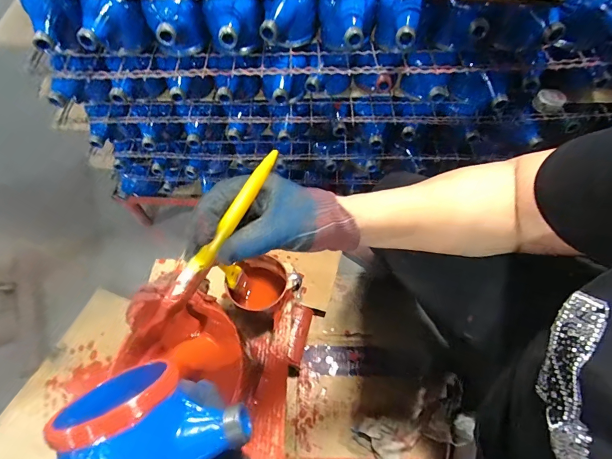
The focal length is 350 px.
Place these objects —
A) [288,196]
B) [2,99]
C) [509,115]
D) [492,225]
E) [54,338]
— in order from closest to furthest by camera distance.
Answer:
[288,196] → [492,225] → [509,115] → [54,338] → [2,99]

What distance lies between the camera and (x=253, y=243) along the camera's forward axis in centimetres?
28.7

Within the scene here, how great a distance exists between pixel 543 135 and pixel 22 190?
138.3cm

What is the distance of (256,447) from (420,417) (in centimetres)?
36.0

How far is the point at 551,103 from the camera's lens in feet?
1.974

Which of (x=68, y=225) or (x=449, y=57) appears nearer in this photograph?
(x=449, y=57)

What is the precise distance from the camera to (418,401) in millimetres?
701

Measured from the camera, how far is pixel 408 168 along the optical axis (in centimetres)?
72.9

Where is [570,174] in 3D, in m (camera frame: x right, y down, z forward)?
(0.235, -0.049, 0.314)

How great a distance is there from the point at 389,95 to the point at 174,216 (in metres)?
0.639

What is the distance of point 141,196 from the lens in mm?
851

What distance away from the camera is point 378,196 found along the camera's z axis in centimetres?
35.9

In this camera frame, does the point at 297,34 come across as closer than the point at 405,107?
Yes

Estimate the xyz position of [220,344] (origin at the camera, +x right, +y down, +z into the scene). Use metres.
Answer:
(-0.126, 0.170, 0.523)

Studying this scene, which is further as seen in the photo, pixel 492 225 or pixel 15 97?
pixel 15 97

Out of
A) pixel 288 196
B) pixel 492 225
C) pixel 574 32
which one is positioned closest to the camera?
pixel 288 196

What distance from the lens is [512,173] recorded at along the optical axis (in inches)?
14.71

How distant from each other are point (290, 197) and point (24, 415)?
0.813 metres

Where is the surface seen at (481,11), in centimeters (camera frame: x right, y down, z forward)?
(23.0, -28.5, 46.2)

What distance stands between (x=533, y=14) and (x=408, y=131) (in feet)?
0.779

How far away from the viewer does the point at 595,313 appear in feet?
0.790

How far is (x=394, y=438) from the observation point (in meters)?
0.666

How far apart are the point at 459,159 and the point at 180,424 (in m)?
0.656
